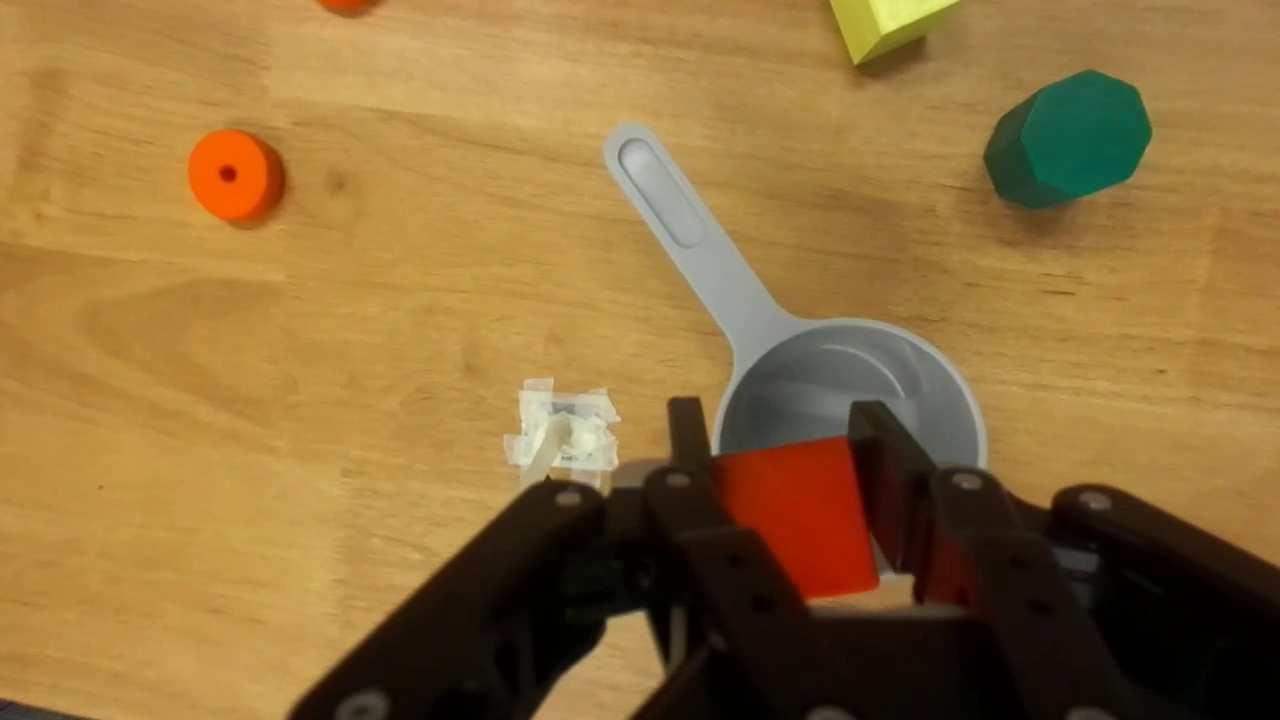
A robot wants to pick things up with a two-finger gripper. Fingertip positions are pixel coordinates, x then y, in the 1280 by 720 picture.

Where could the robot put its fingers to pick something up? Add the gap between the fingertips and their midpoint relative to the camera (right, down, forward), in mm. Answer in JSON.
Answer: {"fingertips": [[1015, 72], [1077, 228]], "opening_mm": 60, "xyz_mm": [144, -76, 263]}

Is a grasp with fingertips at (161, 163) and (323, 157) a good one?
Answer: Yes

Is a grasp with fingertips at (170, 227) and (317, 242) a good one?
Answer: No

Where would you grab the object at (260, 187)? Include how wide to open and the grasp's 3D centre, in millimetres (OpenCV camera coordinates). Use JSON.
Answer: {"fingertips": [[233, 245], [252, 107]], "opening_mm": 58, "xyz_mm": [-168, -78, 308]}

